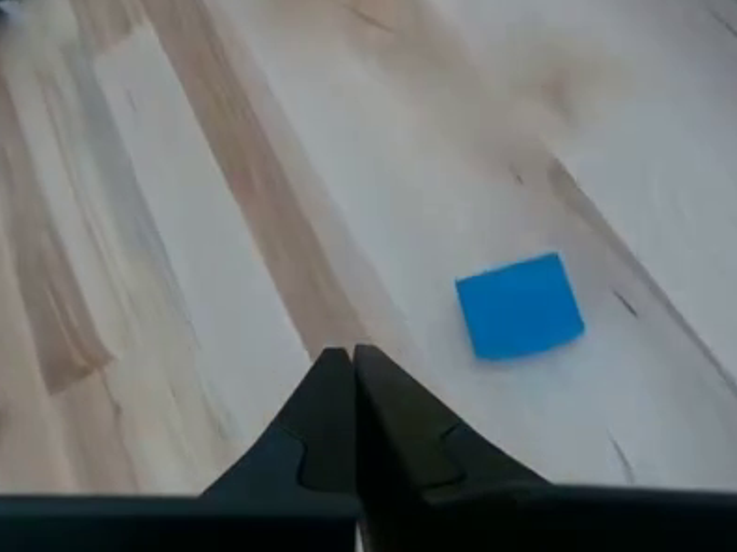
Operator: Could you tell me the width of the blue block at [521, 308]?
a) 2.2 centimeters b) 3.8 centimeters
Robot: b
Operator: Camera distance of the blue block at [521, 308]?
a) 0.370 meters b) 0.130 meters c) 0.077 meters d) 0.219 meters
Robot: d
